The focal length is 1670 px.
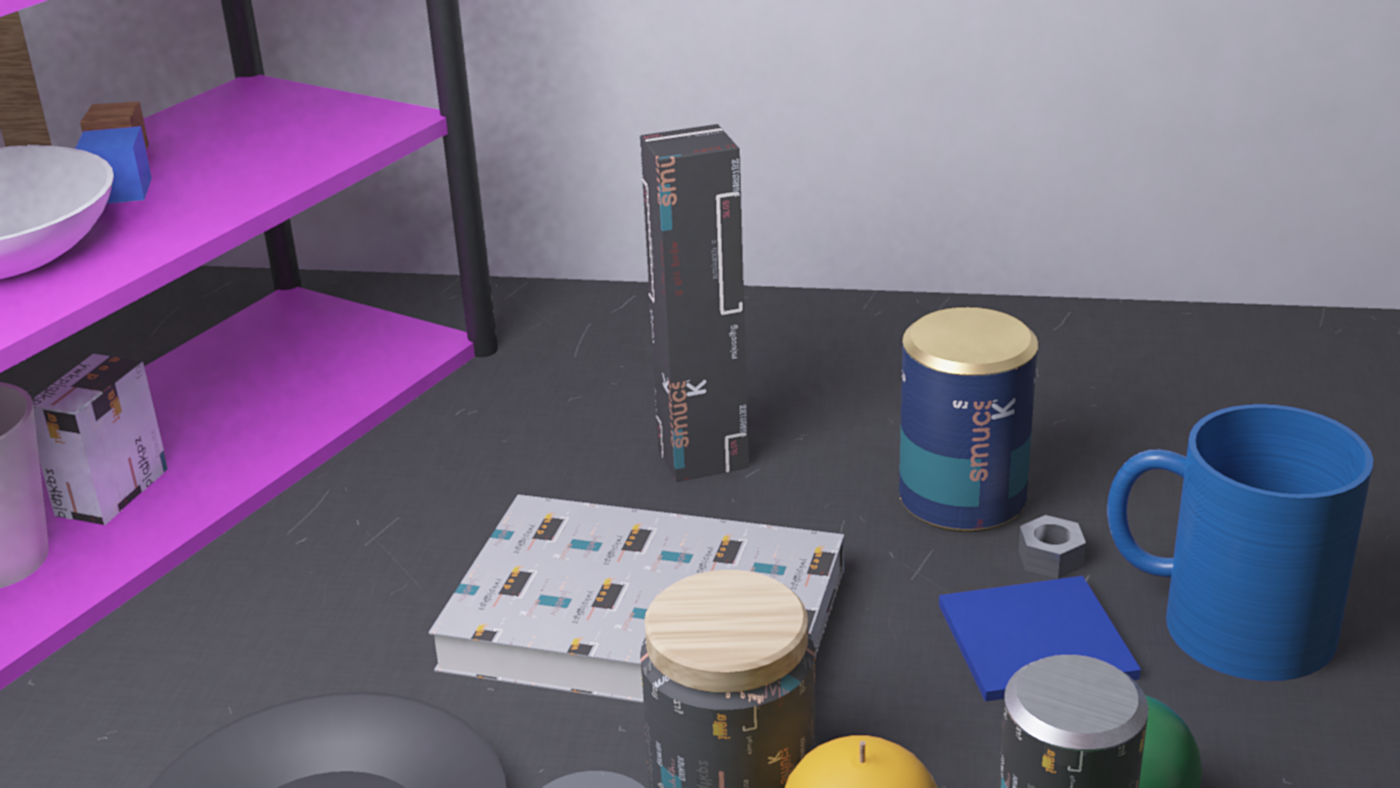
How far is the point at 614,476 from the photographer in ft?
3.34

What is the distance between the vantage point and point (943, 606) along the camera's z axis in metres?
0.89

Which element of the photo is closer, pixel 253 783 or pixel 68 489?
pixel 253 783

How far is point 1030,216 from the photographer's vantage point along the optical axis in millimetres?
1219

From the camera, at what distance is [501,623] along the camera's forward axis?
85.5 centimetres

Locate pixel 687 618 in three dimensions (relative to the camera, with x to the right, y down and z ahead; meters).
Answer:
(-0.005, 0.099, 0.732)

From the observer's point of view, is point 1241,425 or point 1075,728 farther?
point 1241,425

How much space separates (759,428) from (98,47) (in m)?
0.61

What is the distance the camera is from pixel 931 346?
3.004 feet

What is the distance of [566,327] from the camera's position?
1189 mm

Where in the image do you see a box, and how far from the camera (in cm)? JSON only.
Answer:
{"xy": [98, 438], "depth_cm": 95.5}

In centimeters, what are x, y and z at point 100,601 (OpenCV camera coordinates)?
(-32.7, 11.3, 90.9)

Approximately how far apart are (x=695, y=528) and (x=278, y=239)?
460 millimetres

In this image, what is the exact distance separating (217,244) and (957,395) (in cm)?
41.5

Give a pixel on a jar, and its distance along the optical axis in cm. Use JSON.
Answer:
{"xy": [727, 682], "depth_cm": 70.6}

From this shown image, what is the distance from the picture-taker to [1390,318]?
115.3 cm

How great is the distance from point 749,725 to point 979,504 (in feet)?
0.90

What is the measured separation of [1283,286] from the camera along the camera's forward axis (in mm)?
1215

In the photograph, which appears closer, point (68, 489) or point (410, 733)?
point (410, 733)
